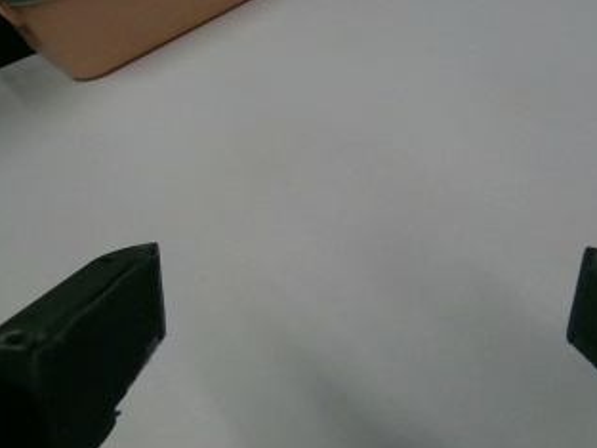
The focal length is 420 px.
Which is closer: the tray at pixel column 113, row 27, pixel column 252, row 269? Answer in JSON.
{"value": "pixel column 252, row 269"}
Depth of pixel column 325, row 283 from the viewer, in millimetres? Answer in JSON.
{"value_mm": 192}
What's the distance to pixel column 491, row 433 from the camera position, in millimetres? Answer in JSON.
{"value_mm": 135}
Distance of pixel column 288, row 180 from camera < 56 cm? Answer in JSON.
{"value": true}
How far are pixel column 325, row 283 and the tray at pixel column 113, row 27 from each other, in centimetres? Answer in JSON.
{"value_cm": 33.9}
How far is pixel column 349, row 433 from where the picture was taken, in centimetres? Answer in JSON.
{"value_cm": 14.7}
